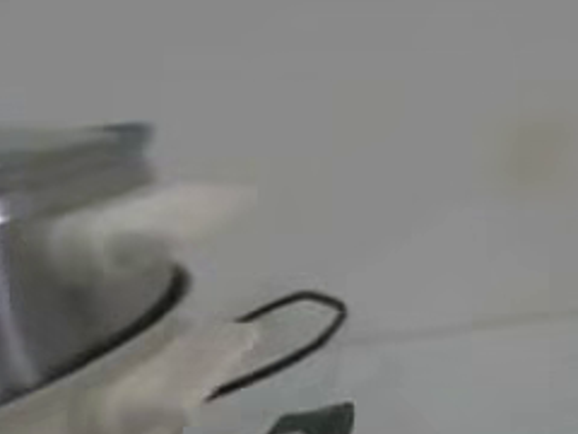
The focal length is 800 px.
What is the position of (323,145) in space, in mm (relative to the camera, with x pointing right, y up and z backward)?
(30, 57, -651)

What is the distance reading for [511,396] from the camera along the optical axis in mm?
522

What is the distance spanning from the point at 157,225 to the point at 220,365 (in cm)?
6.8

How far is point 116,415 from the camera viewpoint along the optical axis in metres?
0.296

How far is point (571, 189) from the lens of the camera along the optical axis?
0.622 metres

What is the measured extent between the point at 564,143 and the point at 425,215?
0.129 metres

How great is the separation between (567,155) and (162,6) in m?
0.338

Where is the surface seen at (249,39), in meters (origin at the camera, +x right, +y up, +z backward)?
(-0.027, 0.138, -0.644)

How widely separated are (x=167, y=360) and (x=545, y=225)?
0.402 m

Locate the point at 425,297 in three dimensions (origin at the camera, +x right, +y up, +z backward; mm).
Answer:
(115, -68, -663)

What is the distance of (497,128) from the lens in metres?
0.623

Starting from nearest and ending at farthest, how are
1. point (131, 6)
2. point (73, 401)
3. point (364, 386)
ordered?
point (73, 401) < point (364, 386) < point (131, 6)

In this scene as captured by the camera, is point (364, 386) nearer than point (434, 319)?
Yes

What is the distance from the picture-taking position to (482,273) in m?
0.650

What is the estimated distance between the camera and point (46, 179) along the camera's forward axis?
303 millimetres

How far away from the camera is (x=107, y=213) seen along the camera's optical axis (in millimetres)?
300

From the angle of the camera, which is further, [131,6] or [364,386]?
[131,6]

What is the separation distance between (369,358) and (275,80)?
233 mm

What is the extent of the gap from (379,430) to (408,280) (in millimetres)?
171

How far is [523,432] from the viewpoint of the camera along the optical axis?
1.547ft

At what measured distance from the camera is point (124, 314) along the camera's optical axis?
331 millimetres

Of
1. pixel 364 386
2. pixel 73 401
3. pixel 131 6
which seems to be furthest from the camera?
pixel 131 6

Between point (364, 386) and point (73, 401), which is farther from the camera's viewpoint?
point (364, 386)
